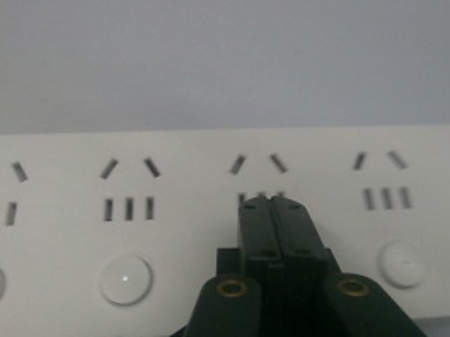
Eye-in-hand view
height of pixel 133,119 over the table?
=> Approx. 0.0 inches
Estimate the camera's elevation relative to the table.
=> Approx. 5.6 inches
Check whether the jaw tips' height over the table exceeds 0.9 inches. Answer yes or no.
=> Yes
